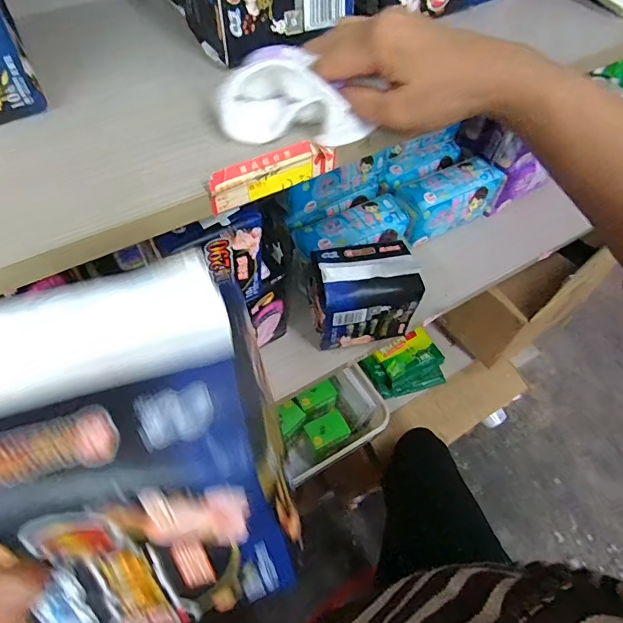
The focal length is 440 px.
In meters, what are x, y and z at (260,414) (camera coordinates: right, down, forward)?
(-0.016, 0.032, 0.138)

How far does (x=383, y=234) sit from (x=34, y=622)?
0.508 m

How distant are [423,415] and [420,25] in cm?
77.3

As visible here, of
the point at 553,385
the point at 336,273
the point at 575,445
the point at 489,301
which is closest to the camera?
the point at 336,273

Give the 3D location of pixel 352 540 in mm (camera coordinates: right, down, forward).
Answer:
(95, 528, 1018)

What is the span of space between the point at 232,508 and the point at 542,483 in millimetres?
1280

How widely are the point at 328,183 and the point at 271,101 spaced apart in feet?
0.875

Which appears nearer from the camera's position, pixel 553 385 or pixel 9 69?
pixel 9 69

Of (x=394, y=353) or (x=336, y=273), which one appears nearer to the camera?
(x=336, y=273)

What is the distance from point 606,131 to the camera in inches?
9.57

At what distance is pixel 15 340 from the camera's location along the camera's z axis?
14.0 cm

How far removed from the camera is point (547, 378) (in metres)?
1.371

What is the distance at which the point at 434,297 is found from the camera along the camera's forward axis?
61.6 centimetres

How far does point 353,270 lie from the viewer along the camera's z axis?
18.97 inches

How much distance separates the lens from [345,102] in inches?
11.03

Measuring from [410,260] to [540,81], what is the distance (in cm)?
26.7

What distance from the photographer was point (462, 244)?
78.8cm

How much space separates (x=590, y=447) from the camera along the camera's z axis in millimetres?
1208

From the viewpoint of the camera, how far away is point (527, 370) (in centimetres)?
137.9

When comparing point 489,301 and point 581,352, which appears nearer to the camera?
point 489,301

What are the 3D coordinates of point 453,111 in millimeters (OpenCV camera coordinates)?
(86, -122, 268)

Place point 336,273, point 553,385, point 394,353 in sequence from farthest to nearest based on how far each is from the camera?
point 553,385 > point 394,353 > point 336,273

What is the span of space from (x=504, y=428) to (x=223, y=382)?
1299 mm
